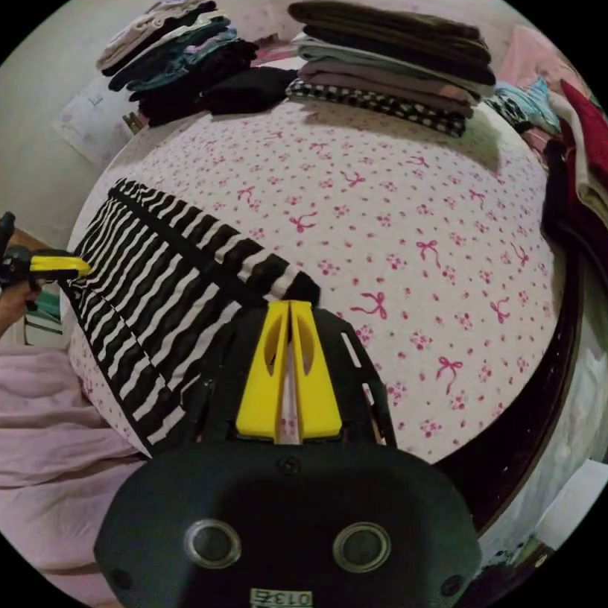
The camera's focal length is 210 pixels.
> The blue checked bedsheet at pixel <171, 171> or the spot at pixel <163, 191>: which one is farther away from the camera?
I can't tell, because I don't see any blue checked bedsheet.
